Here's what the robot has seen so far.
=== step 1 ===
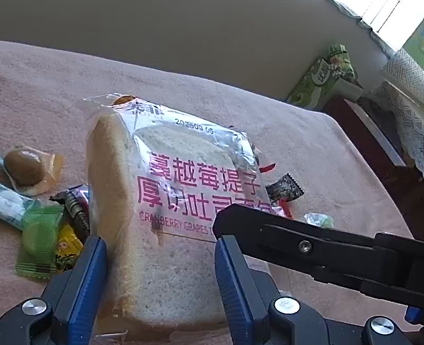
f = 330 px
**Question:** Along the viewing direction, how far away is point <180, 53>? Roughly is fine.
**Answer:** approx. 828mm

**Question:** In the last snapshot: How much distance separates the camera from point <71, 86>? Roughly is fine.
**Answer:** approx. 278mm

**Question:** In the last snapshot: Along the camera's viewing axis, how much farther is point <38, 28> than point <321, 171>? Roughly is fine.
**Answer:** approx. 194mm

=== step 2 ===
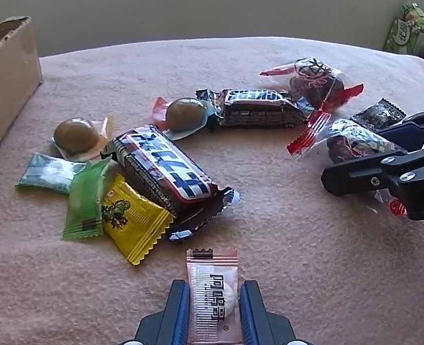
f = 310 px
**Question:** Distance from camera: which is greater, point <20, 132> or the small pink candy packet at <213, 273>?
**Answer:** point <20, 132>

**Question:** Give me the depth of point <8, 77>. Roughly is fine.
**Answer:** approx. 183mm

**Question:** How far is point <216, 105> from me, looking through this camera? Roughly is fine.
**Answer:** approx. 210mm

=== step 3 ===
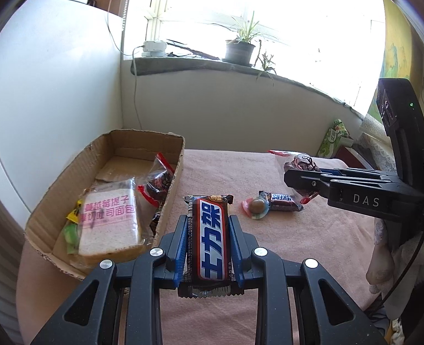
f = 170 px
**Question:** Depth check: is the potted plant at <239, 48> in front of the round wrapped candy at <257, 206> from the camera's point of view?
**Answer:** no

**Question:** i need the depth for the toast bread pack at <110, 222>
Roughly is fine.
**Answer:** approx. 160mm

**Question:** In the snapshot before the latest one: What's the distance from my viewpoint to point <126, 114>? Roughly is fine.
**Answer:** approx. 214mm

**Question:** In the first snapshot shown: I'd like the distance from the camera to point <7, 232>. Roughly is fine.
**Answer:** approx. 163mm

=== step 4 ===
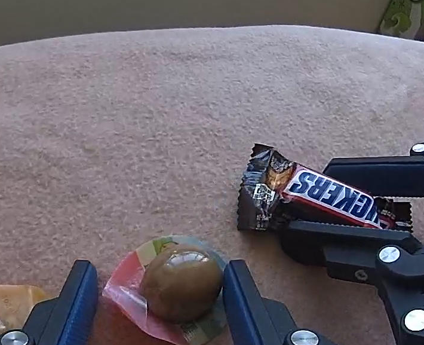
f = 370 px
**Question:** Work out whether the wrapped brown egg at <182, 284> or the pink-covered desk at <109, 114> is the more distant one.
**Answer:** the pink-covered desk

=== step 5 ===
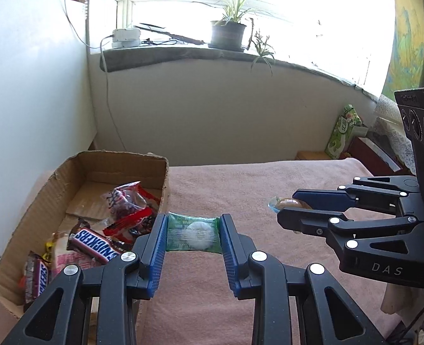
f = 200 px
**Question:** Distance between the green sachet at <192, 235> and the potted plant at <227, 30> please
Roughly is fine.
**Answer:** approx. 721mm

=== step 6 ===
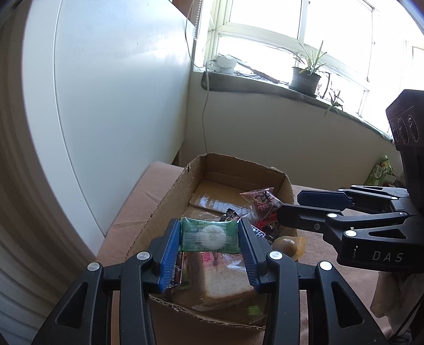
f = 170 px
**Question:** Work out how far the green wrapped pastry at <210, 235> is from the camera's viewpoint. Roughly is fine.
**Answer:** approx. 113mm

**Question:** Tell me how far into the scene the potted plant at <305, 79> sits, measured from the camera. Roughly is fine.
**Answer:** approx. 604mm

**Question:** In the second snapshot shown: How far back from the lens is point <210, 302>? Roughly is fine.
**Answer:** approx. 114mm

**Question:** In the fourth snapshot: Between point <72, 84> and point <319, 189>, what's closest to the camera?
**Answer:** point <319, 189>

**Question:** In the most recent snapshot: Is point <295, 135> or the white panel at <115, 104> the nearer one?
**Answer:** the white panel at <115, 104>

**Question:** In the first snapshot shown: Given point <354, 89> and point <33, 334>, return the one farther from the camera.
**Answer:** point <354, 89>

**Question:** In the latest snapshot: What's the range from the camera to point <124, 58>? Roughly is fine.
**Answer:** approx. 184mm

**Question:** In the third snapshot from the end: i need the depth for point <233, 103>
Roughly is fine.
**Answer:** approx. 192mm

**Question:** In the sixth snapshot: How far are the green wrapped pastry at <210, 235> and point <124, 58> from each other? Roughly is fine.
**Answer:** approx. 253mm

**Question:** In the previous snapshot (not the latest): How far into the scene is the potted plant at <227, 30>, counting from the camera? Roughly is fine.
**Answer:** approx. 572mm

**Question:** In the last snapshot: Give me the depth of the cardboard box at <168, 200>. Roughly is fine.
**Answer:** approx. 220mm

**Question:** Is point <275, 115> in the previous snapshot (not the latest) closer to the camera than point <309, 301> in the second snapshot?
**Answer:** no

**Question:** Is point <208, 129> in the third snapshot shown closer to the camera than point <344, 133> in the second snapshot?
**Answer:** no

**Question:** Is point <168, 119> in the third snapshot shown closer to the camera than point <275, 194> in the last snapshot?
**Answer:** no

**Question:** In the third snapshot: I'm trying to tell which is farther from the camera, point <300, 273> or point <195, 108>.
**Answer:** point <195, 108>

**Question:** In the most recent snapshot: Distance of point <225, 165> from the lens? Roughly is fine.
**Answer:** approx. 326mm

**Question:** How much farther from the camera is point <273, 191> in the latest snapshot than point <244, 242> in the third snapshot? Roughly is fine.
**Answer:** 232mm

